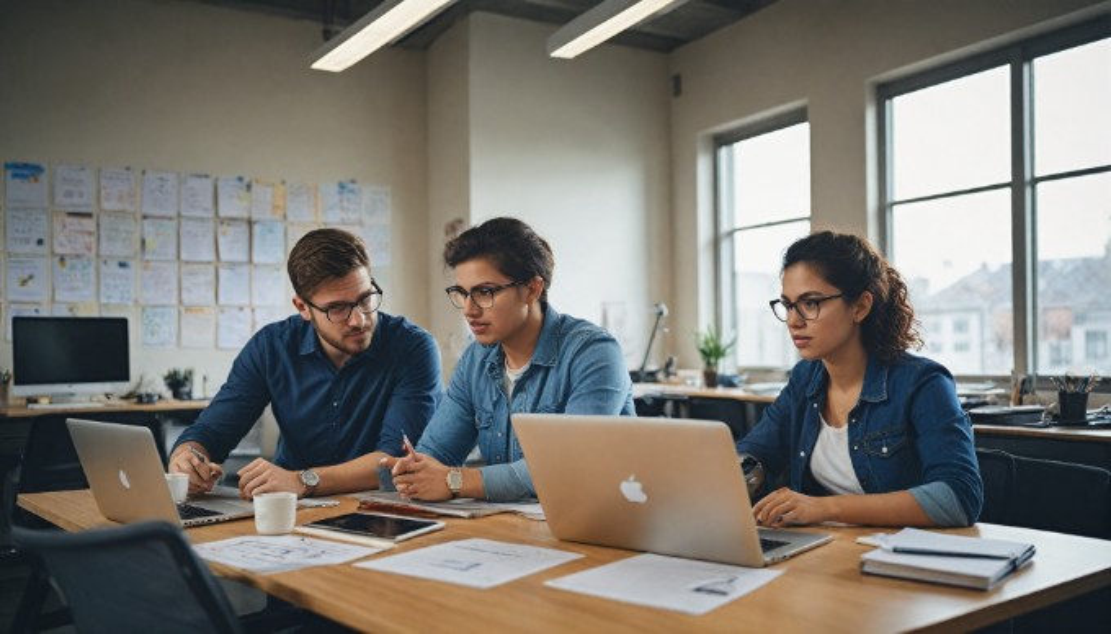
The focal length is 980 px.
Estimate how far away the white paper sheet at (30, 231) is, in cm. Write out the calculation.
Edges: (5, 231), (50, 231)
Actual size: about 23.1 cm
Size in the image = 50 - 5 = 45 px
Depth = focal length * actual size / size in the image = 980 * 23.1 / 45 = 503.1 cm
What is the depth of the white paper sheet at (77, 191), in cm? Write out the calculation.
Edges: (74, 165), (74, 211)
Actual size: about 24.0 cm
Size in the image = 211 - 165 = 46 px
Depth = focal length * actual size / size in the image = 980 * 24.0 / 46 = 511.3 cm
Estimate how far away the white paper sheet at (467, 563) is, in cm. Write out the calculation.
Edges: (355, 563), (565, 563)
Actual size: about 30.0 cm
Size in the image = 565 - 355 = 210 px
Depth = focal length * actual size / size in the image = 980 * 30.0 / 210 = 140.0 cm
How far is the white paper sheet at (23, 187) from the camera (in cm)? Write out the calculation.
Edges: (26, 161), (26, 208)
Actual size: about 23.6 cm
Size in the image = 208 - 161 = 47 px
Depth = focal length * actual size / size in the image = 980 * 23.6 / 47 = 492.1 cm
